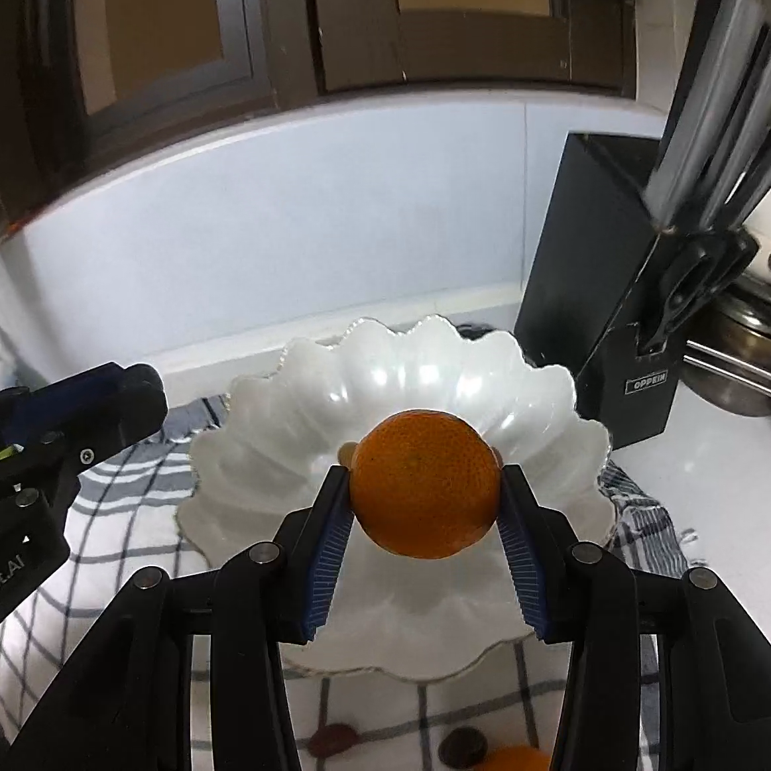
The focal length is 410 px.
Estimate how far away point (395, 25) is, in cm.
28.4
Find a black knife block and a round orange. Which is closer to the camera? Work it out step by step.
Black knife block: at (600, 260), depth ≈ 23.0 cm
Round orange: at (423, 484), depth ≈ 10.2 cm
Depths: 10.2 < 23.0
Answer: round orange
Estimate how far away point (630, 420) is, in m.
0.292
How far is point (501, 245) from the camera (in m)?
0.390
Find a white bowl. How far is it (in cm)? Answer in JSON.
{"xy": [412, 620], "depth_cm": 20.9}
